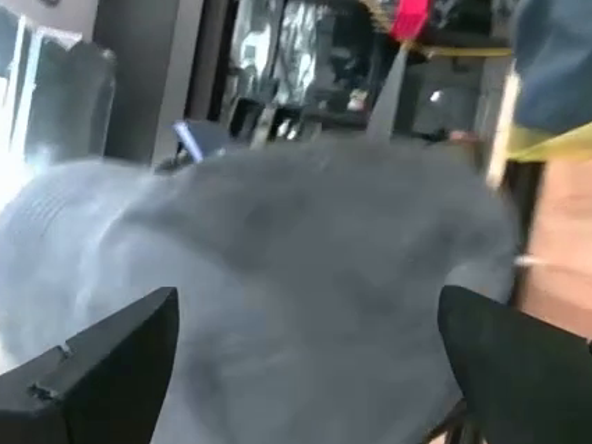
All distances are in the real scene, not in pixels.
Measure pixel <290, 2> to pixel <329, 16>, straight line. Round it. Tell me briefly. Somewhere around 32 cm.
Quick one: depth of pixel <244, 329>? Round it. Answer in a sentence. Pixel <244, 329> sits about 16 cm away.
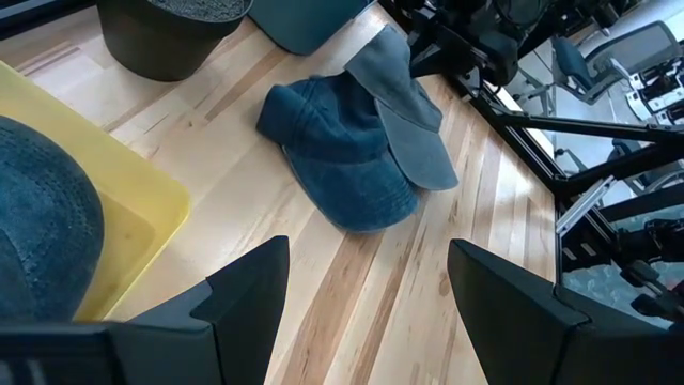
Measure pixel <555, 98> to pixel <175, 127>, straight line. Round it. Tell me briefly. Somewhere around 372 cm.
Quick one: depth of pixel <8, 153>? Round it. Answer in a sentence. Pixel <8, 153> sits about 19 cm away.
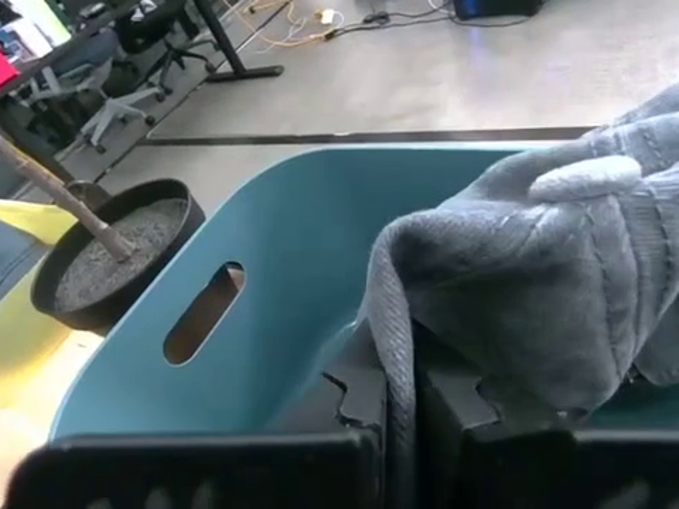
Measure pixel <163, 151> to pixel <58, 55>, straight line. Round it. Tell me briefly. Somewhere around 96 cm.
Quick one: depth of pixel <560, 26>? Round it. Answer in a sentence. Pixel <560, 26> sits about 220 cm away.
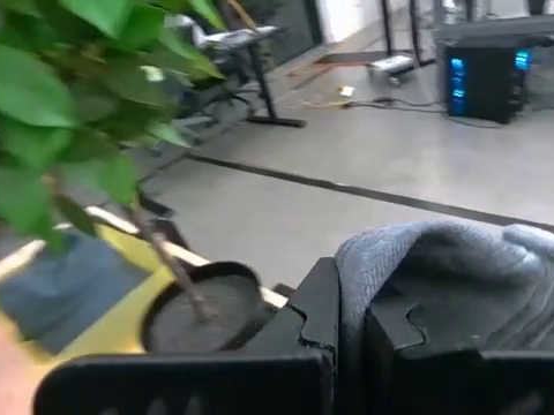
Measure pixel <440, 23> to pixel <328, 92>, straight line. Round it. Tell me briefly. Somewhere around 143 cm.
Quick one: depth of pixel <449, 67>? Round it. Answer in a sentence. Pixel <449, 67> sits about 258 cm away.
